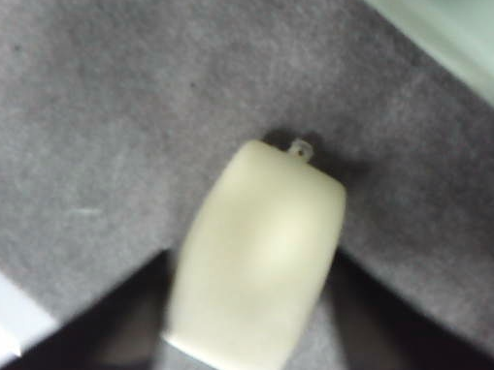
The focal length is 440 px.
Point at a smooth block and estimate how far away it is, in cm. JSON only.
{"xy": [260, 245], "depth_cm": 10.0}
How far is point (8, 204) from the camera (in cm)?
15.7
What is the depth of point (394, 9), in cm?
8.4
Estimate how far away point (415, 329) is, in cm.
7.9
